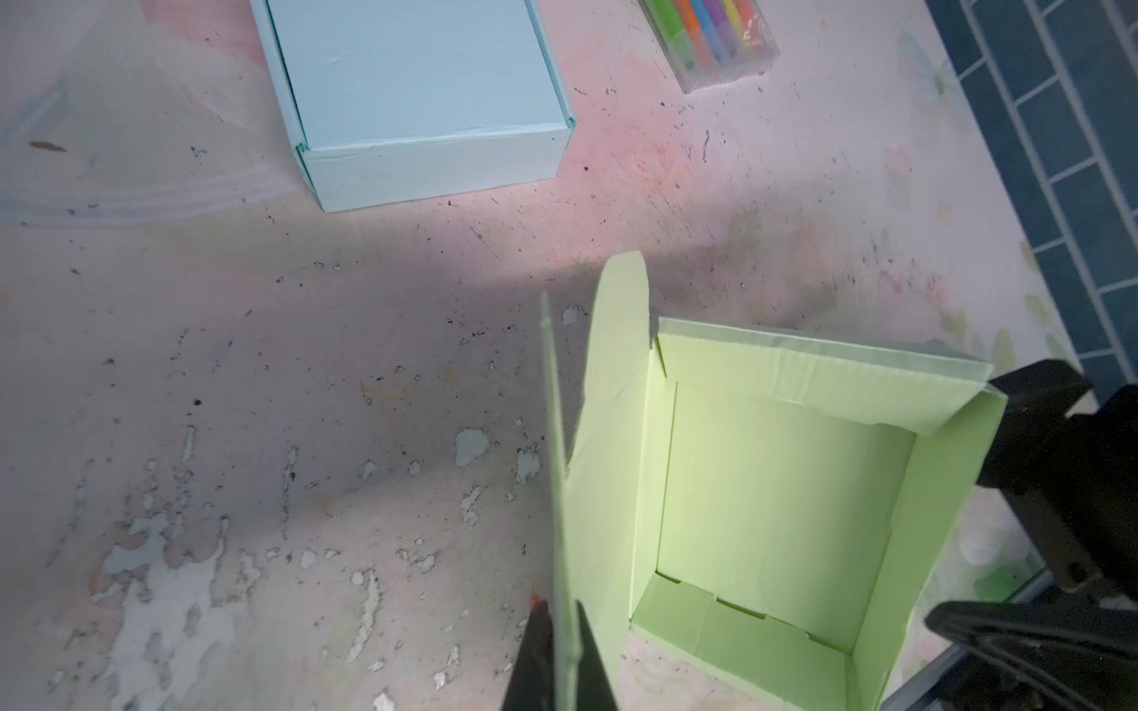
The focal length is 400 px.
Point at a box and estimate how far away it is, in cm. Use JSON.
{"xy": [424, 99], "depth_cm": 21.6}
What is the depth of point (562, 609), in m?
0.082
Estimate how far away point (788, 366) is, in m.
0.161
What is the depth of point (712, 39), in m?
0.327
